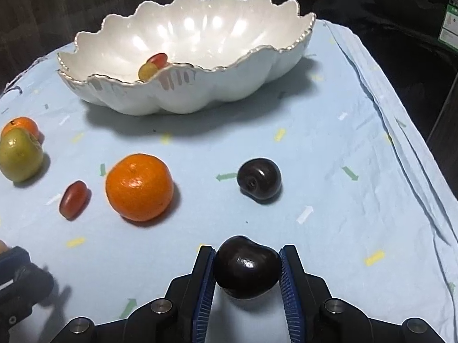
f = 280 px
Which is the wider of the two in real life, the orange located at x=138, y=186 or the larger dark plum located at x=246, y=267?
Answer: orange
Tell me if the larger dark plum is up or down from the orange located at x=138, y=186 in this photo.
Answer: down
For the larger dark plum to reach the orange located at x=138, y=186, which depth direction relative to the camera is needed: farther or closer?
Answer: farther
